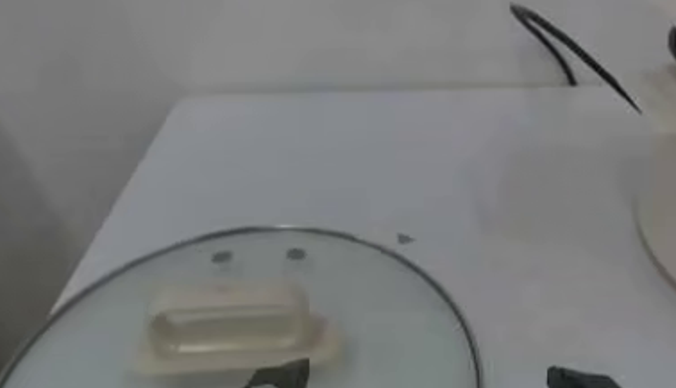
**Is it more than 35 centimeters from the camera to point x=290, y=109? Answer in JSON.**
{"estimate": true}

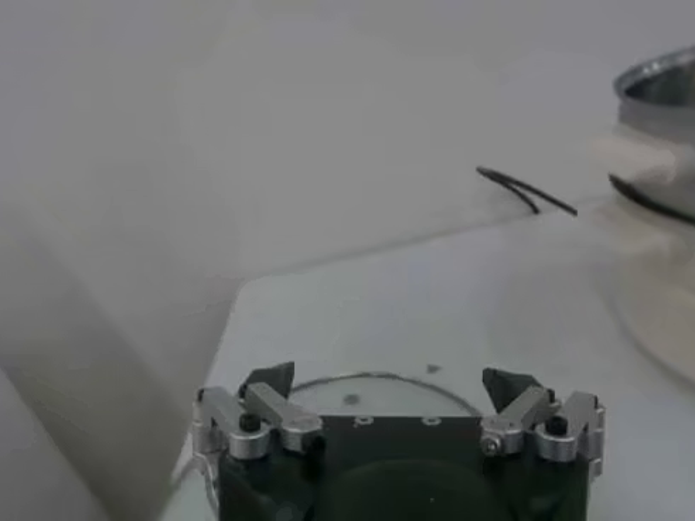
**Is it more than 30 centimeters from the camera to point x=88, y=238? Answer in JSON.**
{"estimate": true}

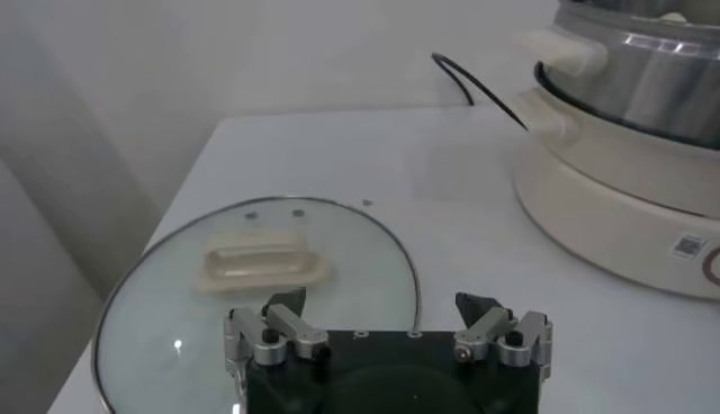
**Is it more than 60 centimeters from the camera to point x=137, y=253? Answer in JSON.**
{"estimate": true}

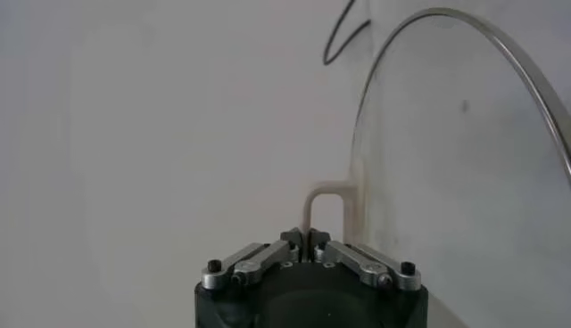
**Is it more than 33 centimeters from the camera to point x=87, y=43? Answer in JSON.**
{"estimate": true}

